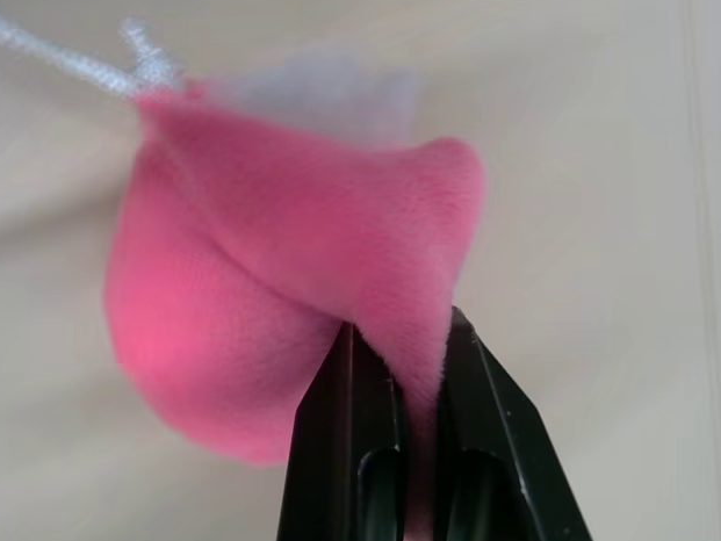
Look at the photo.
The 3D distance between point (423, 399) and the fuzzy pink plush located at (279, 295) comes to 3.3cm.
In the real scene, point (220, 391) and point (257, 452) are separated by 2.0cm, point to point.
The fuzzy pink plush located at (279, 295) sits 8.2cm from the camera.
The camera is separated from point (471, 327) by 7.0cm.
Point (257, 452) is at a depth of 10.1cm.
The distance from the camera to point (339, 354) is 6.7cm.
